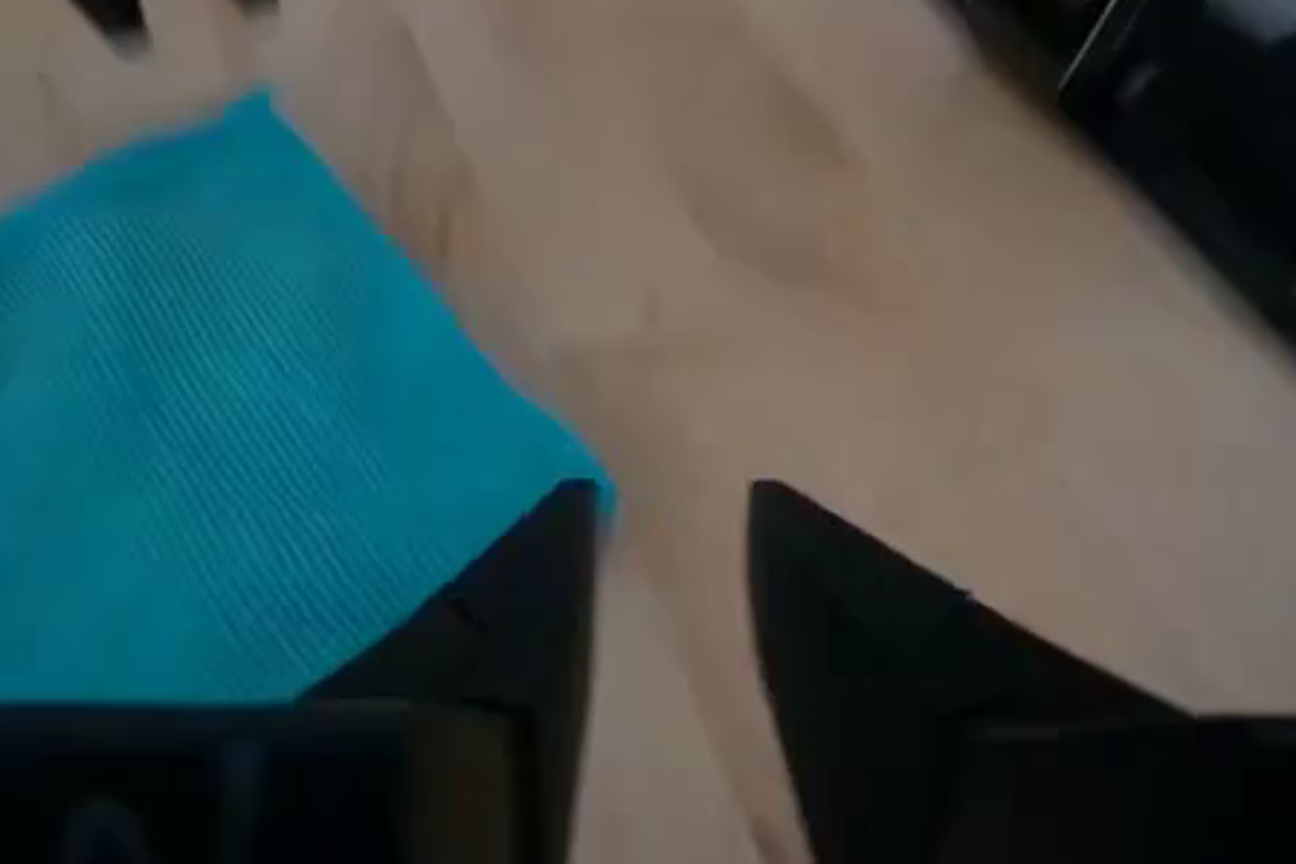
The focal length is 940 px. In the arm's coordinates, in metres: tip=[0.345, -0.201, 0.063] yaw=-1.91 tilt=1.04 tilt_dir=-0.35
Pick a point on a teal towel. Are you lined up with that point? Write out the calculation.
Teal towel: pixel (102, 468)
Where the gripper would land if lowered vertically: (657, 736)
Error right in the picture ≈ -0.114 m
Error up in the picture ≈ 0.054 m
Picture right, in the arm's axes = (cos(yaw), sin(yaw)) = (cos(-1.91), sin(-1.91)) = (-0.333, -0.943)
Picture up, in the arm's axes = (-sin(yaw), cos(yaw)) = (0.943, -0.333)
Move = error right × picture right + error up × picture up = -0.114 × (-0.333, -0.943) + 0.054 × (0.943, -0.333) = (0.089, 0.090) m
New position = tip + move = (0.345, -0.201) + (0.089, 0.090) = (0.434, -0.111) m
Distance to move = √(0.089² + 0.090²) = 0.127 m
Lined up (within 0.02 m)? 0.127 ≥ 0.02, so no
